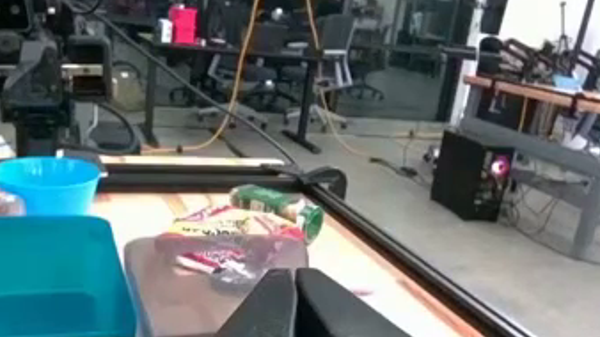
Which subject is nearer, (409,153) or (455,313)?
(455,313)

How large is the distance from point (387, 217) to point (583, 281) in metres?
1.044

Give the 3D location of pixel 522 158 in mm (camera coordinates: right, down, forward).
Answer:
(1286, -52, 3500)

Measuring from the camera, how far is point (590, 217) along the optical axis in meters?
3.132

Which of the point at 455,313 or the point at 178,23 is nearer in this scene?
the point at 455,313

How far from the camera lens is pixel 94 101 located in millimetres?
559

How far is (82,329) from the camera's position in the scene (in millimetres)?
427

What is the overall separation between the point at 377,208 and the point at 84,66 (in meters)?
3.084

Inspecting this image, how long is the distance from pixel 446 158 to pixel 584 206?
2.678ft

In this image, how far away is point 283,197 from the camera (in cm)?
68.4

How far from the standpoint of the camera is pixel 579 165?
3158mm

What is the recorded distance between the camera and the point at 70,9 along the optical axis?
0.556 m

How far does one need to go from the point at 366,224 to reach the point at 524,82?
120.04 inches

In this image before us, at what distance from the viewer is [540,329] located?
2.380m

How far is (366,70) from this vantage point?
5417 millimetres

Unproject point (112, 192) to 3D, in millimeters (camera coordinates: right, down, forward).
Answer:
(-246, 31, 740)

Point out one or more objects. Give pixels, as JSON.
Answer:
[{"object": "blue cup", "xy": [47, 178]}]

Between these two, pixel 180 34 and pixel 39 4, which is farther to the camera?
pixel 180 34
